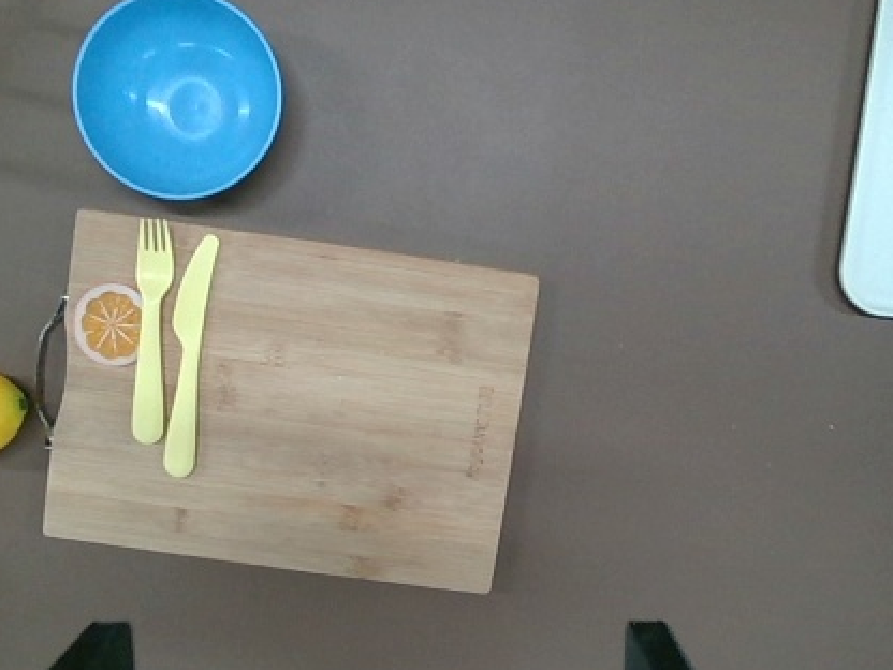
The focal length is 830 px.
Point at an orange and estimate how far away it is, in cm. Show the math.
Pixel: (110, 310)
Opposite edges: (107, 284), (107, 363)
Size in pixels = 363 - 284 = 79 px
Physical size ~ 5.6 cm
Distance = focal length * physical size / size in pixels = 830 * 5.6 / 79 = 58.8 cm
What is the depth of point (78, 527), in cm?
59.9
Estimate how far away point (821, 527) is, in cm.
63.1
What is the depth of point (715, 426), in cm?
62.2
